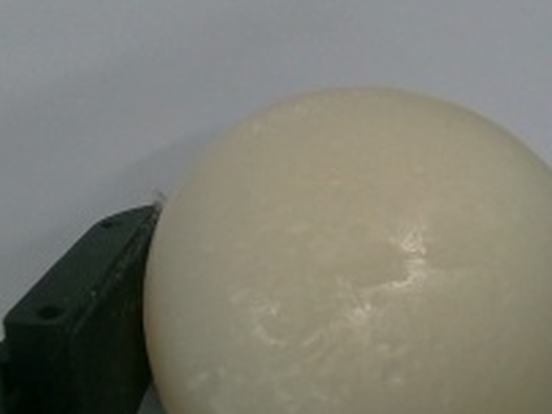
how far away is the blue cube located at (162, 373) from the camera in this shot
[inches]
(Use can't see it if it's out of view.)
can't see it
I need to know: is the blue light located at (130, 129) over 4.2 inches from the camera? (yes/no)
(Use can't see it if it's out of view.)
can't see it
In the actual world, the spot at (382, 380) is how far from the cream ball located at (380, 307) in inches? (Use can't see it if it's out of view.)
around 0.3 inches
